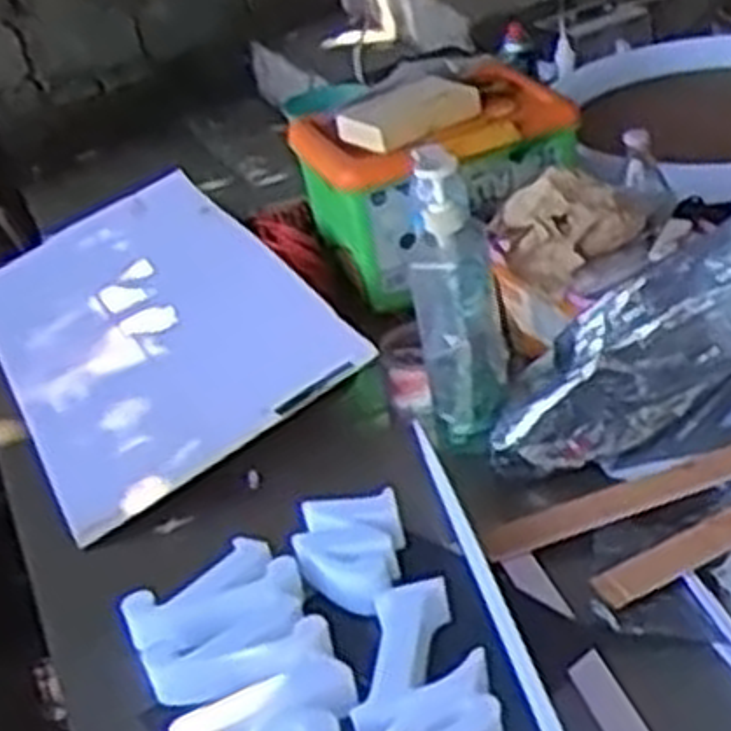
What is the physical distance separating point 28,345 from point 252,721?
2.871 feet

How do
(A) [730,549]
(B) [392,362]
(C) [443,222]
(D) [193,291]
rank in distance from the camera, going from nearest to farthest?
1. (A) [730,549]
2. (C) [443,222]
3. (B) [392,362]
4. (D) [193,291]

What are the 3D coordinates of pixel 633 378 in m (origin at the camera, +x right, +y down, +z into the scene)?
(0.241, 0.012, 1.163)

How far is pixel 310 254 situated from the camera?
1632 mm

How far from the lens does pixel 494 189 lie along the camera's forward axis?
1.495m

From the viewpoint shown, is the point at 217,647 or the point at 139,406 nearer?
the point at 217,647

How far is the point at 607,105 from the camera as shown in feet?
6.607

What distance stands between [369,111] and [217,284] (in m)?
0.285

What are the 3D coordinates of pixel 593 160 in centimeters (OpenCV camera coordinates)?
(27.2, -24.5, 153.3)

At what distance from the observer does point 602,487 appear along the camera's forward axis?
1.164m

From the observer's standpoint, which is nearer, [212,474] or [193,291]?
[212,474]

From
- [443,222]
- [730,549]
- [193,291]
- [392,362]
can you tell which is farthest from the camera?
[193,291]

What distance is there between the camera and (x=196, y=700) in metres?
1.038

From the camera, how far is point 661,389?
1179 mm

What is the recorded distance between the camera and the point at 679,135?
6.455 feet

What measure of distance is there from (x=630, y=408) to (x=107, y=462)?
0.553 meters

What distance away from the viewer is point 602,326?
47.83 inches

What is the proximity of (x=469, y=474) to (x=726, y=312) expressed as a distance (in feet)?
1.053

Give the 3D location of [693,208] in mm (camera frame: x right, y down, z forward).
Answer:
(343, -163, 1341)

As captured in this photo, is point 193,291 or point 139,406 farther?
point 193,291

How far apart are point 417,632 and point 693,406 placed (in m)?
0.374

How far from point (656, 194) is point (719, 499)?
45.8 cm

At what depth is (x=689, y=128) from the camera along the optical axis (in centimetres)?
196.6
